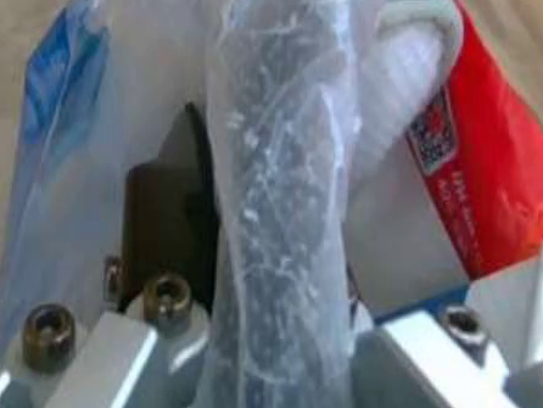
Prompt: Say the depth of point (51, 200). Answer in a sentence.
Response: In camera coordinates, point (51, 200) has a depth of 5.9 in.

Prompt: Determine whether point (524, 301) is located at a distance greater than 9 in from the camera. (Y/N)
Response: N.

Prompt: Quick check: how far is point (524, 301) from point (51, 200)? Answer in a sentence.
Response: The estimated distance from point (51, 200) to point (524, 301) is 4.4 in.

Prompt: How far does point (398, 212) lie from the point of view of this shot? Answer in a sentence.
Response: Relative to the camera, point (398, 212) sits at a depth of 7.3 in.

